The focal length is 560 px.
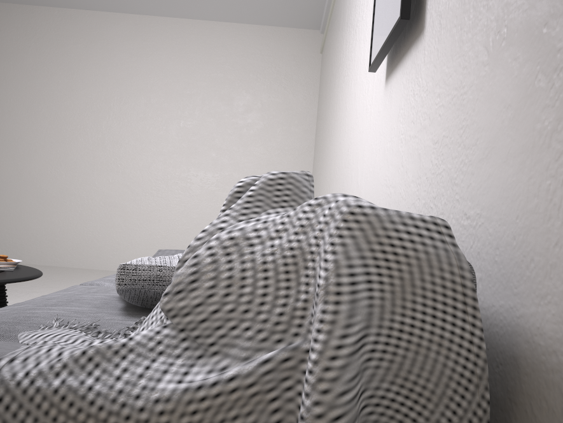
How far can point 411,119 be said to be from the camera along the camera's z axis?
5.48 ft

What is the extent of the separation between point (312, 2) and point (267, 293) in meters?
5.92

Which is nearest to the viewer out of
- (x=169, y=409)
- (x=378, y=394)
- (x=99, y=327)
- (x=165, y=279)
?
(x=169, y=409)

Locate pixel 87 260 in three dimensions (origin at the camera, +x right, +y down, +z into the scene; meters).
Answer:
(-2.39, 0.60, 6.99)

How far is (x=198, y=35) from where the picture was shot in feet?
23.2

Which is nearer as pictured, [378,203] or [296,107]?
[378,203]

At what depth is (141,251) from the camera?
23.0ft

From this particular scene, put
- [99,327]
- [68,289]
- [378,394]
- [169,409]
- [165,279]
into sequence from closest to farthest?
[169,409]
[378,394]
[99,327]
[165,279]
[68,289]

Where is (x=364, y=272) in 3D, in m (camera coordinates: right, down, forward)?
(0.11, 0.08, 0.76)

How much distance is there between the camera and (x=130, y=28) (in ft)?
23.2

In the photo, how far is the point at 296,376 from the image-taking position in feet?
2.46

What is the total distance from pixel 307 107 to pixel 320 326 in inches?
256

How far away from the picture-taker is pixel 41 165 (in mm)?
7013

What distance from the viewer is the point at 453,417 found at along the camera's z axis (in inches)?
30.4

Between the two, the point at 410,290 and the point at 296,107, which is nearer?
the point at 410,290

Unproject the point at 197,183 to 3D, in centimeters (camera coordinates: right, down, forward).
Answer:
(-104, -34, 702)

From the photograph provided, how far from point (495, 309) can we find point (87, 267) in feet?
21.9

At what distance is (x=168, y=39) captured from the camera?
7.06m

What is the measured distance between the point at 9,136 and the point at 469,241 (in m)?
7.08

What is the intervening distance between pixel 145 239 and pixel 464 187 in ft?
20.4

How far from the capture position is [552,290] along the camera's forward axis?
75 centimetres

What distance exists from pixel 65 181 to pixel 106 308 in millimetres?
5910

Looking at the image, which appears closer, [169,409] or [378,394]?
[169,409]
